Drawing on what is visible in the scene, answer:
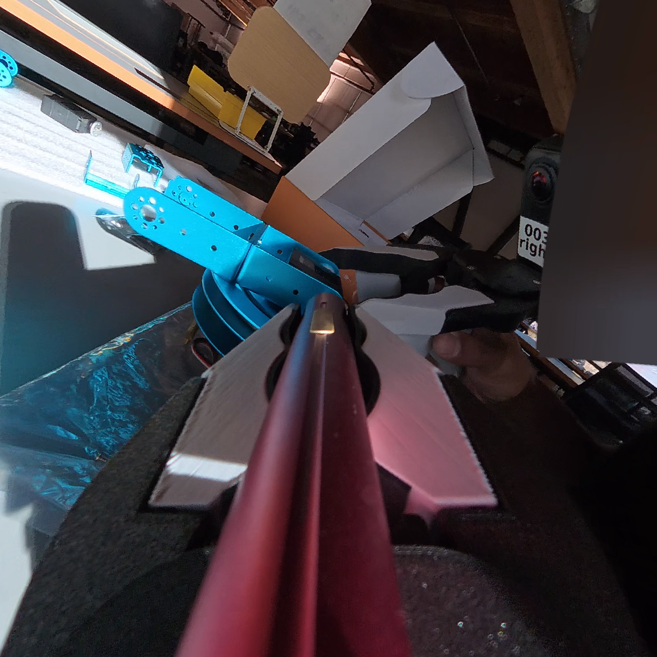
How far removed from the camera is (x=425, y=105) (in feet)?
1.493

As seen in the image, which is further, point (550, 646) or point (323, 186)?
point (323, 186)

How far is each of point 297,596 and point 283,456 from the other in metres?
0.022

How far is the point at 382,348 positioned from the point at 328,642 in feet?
0.246

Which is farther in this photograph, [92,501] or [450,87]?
[450,87]

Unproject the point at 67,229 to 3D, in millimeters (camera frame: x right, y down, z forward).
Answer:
(-207, -78, 267)

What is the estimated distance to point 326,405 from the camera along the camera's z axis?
0.075 meters

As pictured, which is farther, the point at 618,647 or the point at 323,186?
the point at 323,186

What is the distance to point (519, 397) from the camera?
0.275m

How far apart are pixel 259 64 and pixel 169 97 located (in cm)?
33.1

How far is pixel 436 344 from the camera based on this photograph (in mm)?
221

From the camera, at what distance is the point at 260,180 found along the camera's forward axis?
403.9cm

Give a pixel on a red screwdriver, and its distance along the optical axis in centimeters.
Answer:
[309, 480], 5.8 centimeters

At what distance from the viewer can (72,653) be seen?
0.040 meters

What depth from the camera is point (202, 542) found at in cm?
5.7

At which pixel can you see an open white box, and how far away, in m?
(382, 167), 0.670 m

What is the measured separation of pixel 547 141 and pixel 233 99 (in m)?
1.440

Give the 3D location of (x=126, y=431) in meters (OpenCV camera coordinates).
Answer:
(-0.103, 0.053, 0.167)

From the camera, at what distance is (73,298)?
0.707 feet
